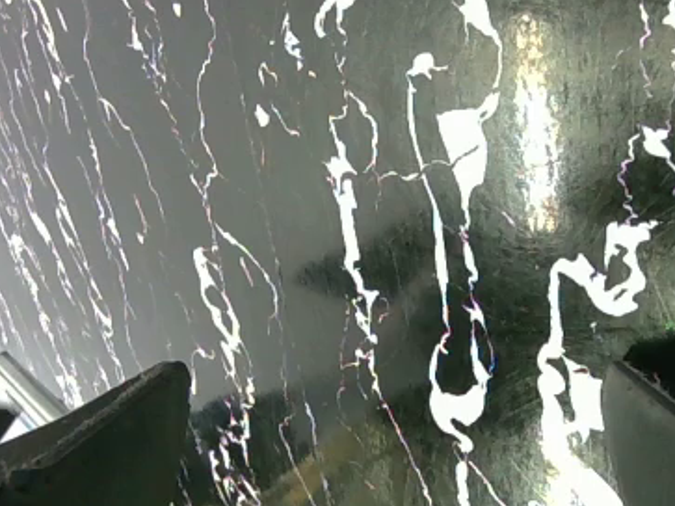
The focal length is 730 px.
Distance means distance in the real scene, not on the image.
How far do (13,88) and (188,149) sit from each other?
18.5cm

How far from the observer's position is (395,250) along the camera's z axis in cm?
19.0

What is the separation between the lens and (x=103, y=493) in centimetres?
10.7

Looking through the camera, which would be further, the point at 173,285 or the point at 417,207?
the point at 173,285

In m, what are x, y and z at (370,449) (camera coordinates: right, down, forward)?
(0.011, 0.065, 0.239)

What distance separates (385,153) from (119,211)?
7.67 inches

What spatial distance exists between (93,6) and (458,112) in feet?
0.603

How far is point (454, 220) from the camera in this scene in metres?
0.169

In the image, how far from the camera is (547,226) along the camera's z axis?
147mm

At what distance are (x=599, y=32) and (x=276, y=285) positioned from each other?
0.150 meters

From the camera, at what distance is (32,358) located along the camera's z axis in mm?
642

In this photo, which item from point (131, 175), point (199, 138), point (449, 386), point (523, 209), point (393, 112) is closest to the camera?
point (523, 209)

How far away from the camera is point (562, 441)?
0.165 metres

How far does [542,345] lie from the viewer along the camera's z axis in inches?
6.30

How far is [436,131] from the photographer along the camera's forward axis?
0.164 m

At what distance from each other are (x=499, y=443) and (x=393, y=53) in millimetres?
101

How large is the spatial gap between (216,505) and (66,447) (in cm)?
31.4

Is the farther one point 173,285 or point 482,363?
point 173,285

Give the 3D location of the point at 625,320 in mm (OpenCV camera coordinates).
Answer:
(57, 13, 139)

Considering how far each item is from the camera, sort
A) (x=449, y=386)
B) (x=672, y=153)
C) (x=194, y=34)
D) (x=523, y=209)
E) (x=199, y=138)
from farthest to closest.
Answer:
(x=199, y=138), (x=194, y=34), (x=449, y=386), (x=523, y=209), (x=672, y=153)

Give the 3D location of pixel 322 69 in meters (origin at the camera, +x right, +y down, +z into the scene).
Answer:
(-0.003, -0.046, 0.188)

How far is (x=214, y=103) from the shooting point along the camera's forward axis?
23.9 cm

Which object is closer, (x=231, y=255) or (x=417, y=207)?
(x=417, y=207)
